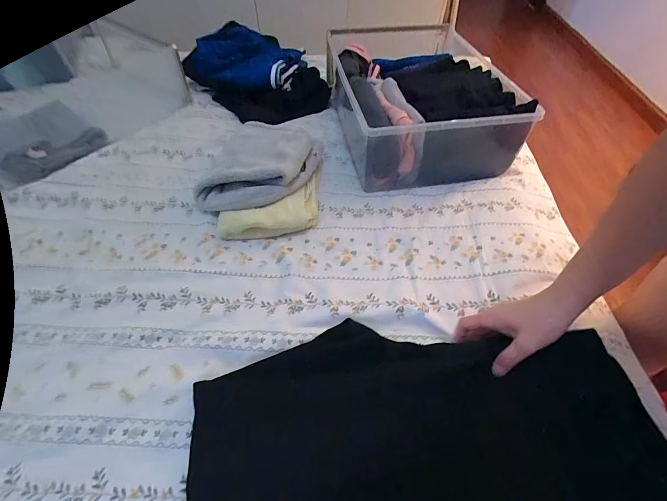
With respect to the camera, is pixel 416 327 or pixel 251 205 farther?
pixel 251 205

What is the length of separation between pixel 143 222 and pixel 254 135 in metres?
0.25

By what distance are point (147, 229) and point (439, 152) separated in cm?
53.0

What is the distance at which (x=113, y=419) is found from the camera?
367 millimetres

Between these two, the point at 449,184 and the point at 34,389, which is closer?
the point at 34,389

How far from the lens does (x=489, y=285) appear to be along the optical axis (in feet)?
1.59

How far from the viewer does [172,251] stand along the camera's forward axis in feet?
1.71

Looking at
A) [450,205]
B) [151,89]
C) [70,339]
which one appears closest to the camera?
[70,339]

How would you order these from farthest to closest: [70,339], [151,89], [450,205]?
[151,89]
[450,205]
[70,339]

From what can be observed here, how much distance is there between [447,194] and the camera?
0.61 meters

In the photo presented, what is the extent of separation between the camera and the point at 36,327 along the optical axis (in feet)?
1.43

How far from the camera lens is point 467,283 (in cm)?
49.1

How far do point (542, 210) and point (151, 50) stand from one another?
3.164 feet

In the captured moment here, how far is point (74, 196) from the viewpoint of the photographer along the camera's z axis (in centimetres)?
58.7

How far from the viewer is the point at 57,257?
0.51 m

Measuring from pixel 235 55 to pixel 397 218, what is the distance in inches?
24.10

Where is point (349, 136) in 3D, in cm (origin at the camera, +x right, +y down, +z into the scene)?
(3.7, -26.0, 73.8)

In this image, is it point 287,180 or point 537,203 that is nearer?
point 287,180

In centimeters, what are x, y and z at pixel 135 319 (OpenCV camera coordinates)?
(-27.2, 9.5, 44.4)

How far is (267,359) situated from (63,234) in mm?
427

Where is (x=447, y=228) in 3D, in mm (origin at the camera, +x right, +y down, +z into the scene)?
(196, -38, 558)

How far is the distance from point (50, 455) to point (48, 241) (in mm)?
340

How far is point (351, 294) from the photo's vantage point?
0.47 metres
